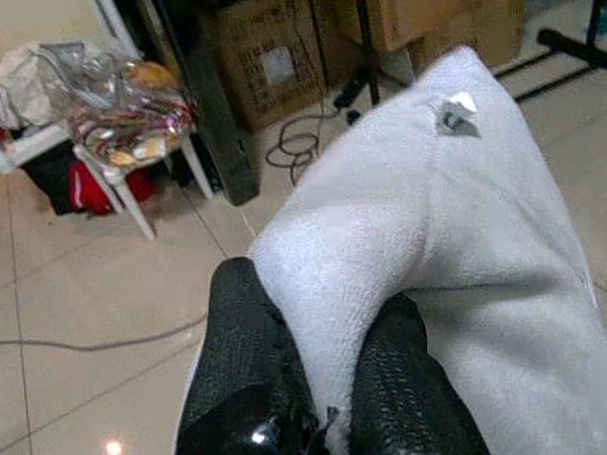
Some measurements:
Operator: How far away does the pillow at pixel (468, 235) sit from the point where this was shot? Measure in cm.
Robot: about 9.8 cm
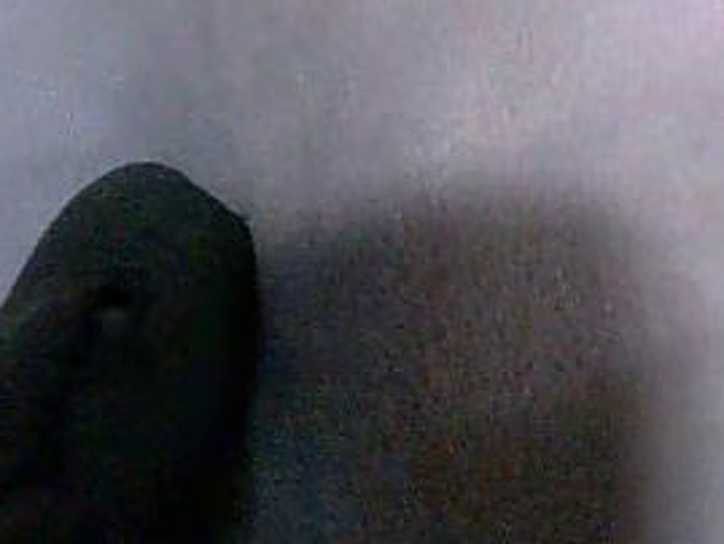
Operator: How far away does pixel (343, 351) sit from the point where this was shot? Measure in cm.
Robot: about 9.4 cm
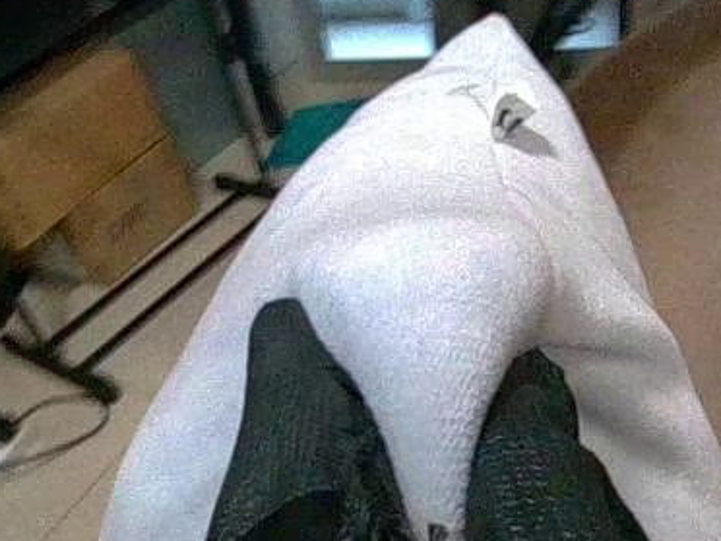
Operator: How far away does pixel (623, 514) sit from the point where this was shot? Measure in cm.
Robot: about 5.9 cm
